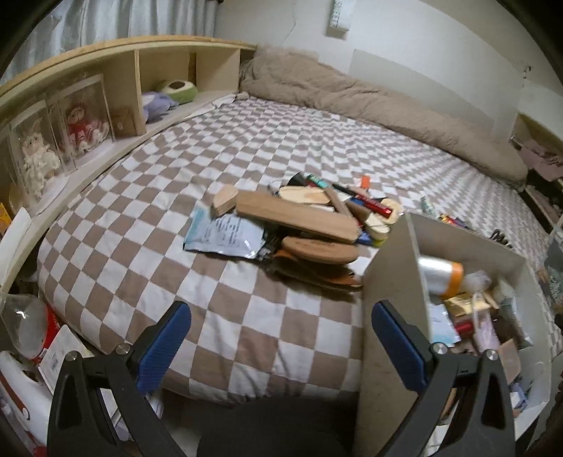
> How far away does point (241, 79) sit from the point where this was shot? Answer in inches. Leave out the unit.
34.3
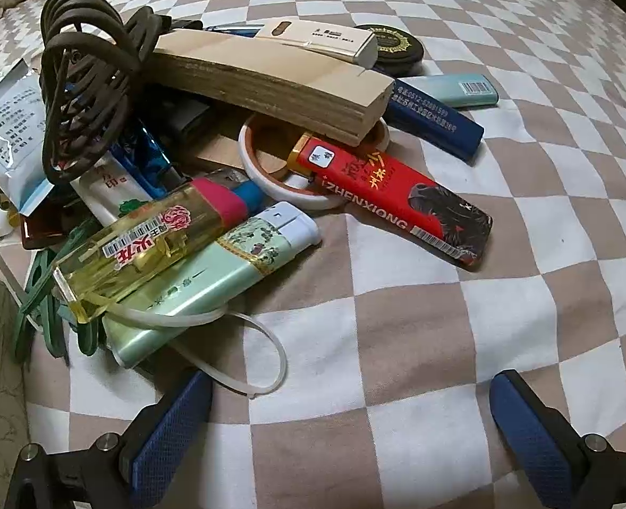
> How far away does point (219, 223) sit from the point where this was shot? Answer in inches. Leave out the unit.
4.3
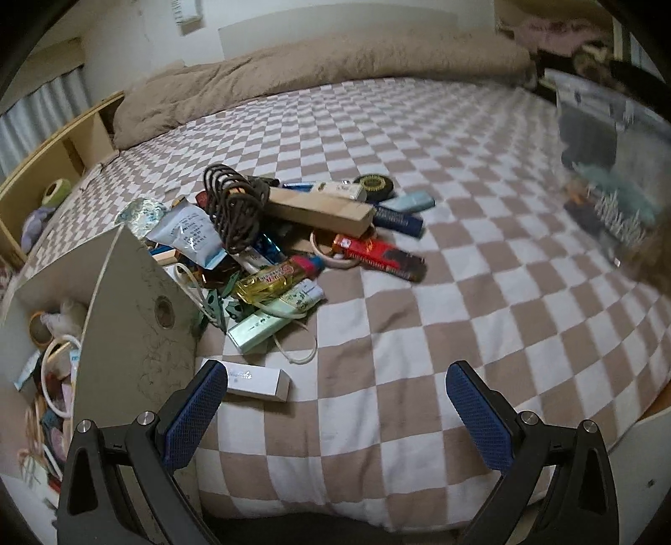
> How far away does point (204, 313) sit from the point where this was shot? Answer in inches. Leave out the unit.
8.0
